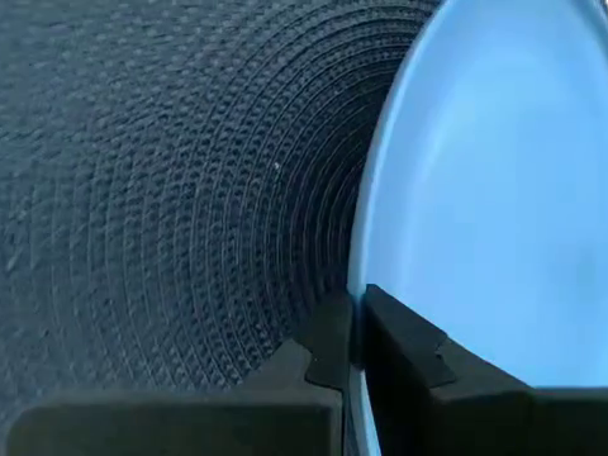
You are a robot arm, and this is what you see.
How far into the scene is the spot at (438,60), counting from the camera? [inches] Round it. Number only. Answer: 5
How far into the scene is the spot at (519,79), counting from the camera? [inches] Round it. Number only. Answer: 6
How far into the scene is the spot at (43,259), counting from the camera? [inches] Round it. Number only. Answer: 5
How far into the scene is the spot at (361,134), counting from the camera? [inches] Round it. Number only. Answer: 7
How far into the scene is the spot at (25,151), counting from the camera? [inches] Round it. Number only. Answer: 5
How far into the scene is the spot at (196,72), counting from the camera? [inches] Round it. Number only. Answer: 5
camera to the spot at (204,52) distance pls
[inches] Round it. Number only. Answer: 5
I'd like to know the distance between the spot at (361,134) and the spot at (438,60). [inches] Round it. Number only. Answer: 2
